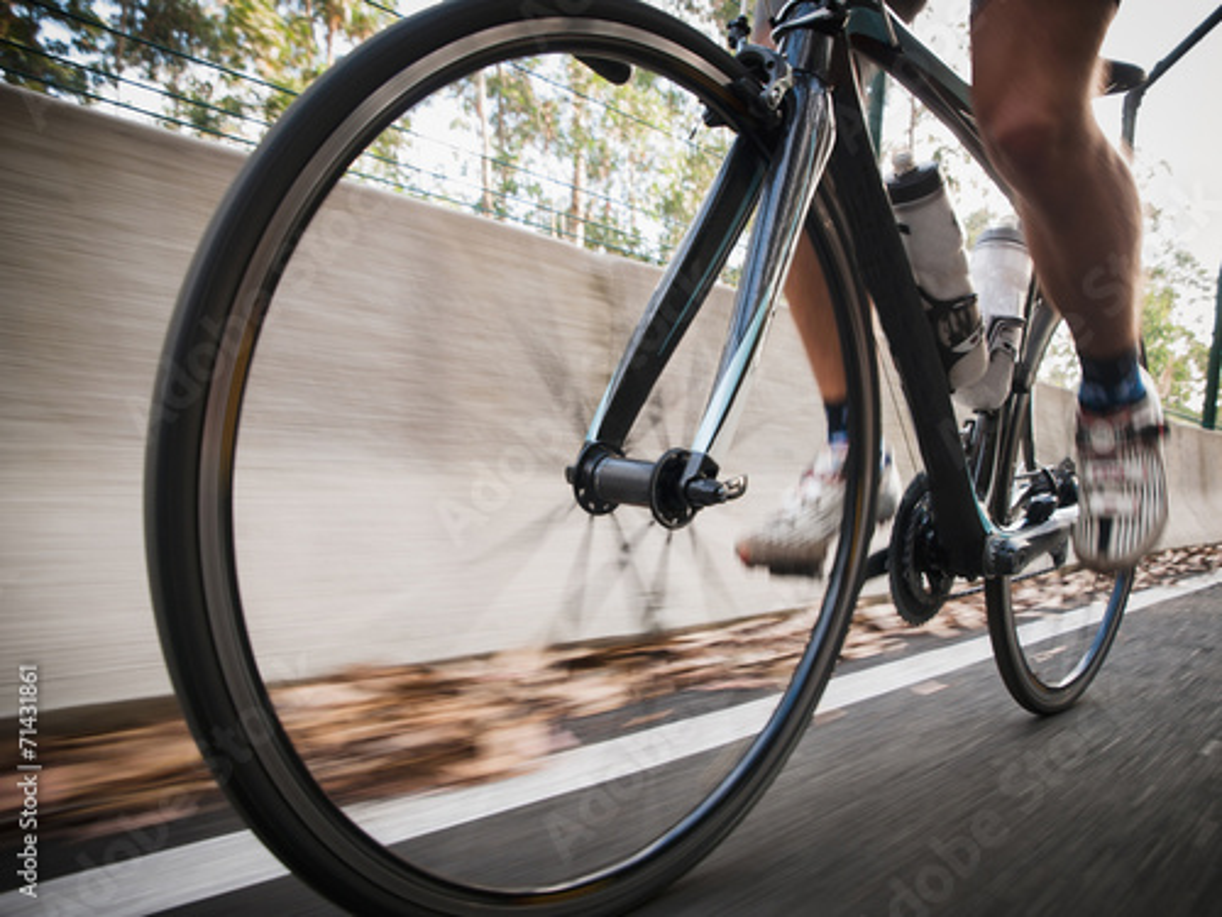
Question: The chainring: more than 3 meters from the lens or not?
[1] Yes
[2] No
Answer: [2]

Question: Which has more distance from the camera: the surface at (563,333) or the surface at (1110,446)?
[1] the surface at (1110,446)
[2] the surface at (563,333)
Answer: [1]

Question: Please report the distance between the lens and the surface at (446,331).
[1] 2.01 meters
[2] 3.28 meters
[3] 1.23 meters
Answer: [3]

Question: The surface at (448,580) — depth?
[1] 1.13 meters
[2] 1.62 meters
Answer: [1]

Question: how far is it the surface at (448,580) to the chainring at (917,558)
[1] 0.63 meters
[2] 1.24 meters
Answer: [1]

Question: How far do you reckon the surface at (446,331) is from the surface at (1110,446)?
[1] 0.41 meters
[2] 0.87 meters
Answer: [2]

